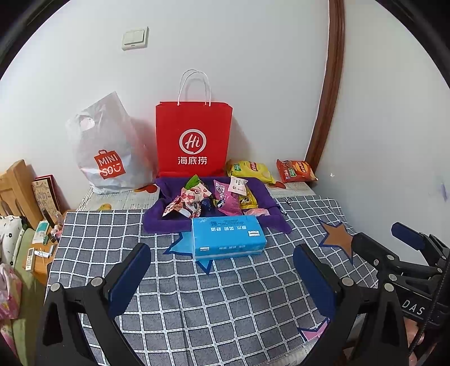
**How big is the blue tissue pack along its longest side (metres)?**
0.154 metres

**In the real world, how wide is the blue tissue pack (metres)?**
0.094 metres

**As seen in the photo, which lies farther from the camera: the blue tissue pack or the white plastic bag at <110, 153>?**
the white plastic bag

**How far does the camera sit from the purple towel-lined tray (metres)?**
0.399 metres

